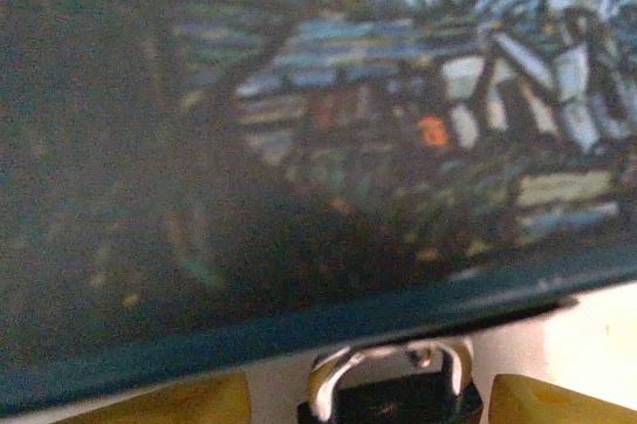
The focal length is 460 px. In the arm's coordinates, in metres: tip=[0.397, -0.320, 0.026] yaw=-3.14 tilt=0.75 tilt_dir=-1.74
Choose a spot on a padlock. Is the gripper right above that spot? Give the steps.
Padlock: pixel (391, 417)
Going straight down, the gripper lands at: (370, 395)
Offset right in the image: about 0.001 m
Offset up in the image: about -0.002 m
Image right, in the arm's axes = (cos(yaw), sin(yaw)) = (cos(-3.14), sin(-3.14)) = (-1.000, -0.002)
Image up, in the arm's axes = (-sin(yaw), cos(yaw)) = (0.002, -1.000)
Move = offset right * image right + offset up * image up = 0.001 * (-1.000, -0.002) + (-0.002) * (0.002, -1.000) = (-0.001, 0.002) m
Target = tip + move = (0.397, -0.320) + (-0.001, 0.002) = (0.396, -0.318) m
Length of the move = sqrt((-0.001)^2 + 0.002^2) = 0.002 m
Lined up (within 0.02 m)? 0.002 < 0.02, so yes
